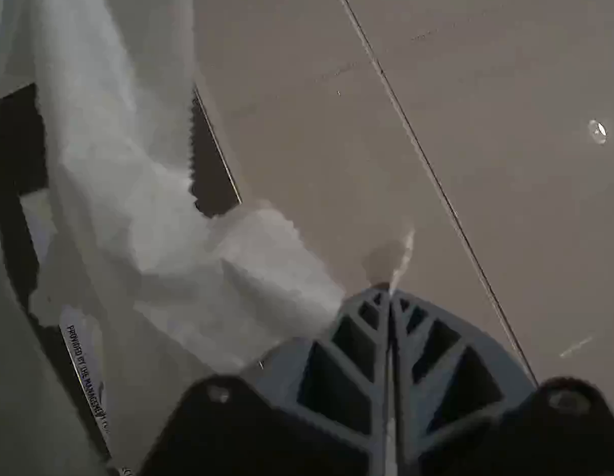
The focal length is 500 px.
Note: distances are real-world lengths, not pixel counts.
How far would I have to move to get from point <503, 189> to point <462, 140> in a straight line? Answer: 44 mm
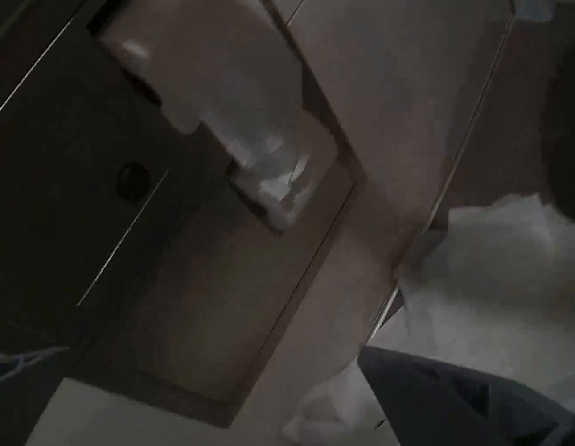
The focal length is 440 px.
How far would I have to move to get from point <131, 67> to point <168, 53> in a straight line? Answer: 37 mm
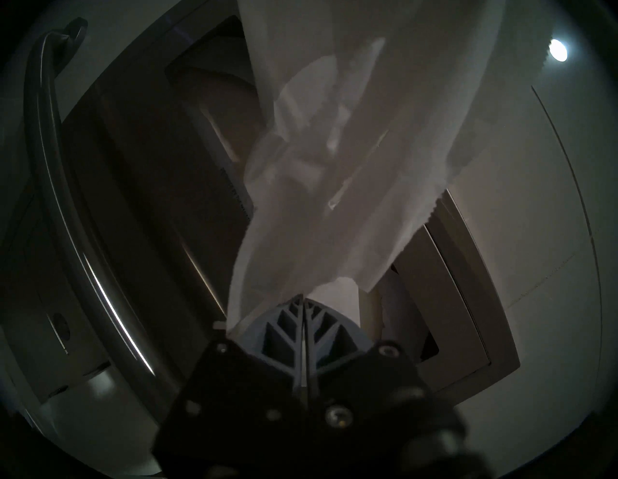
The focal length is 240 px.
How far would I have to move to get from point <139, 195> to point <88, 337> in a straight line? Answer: 184 mm
